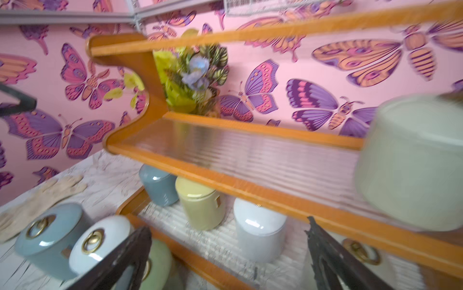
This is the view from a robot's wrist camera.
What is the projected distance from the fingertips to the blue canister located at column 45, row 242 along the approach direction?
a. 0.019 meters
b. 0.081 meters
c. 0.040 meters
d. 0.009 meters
b
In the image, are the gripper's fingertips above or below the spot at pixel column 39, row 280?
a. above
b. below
a
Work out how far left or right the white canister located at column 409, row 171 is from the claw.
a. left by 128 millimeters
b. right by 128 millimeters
b
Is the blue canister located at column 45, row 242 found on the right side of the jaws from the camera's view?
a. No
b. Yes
a
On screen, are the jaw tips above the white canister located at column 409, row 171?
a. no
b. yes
a
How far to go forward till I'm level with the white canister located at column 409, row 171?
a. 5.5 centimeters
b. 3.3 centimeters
b
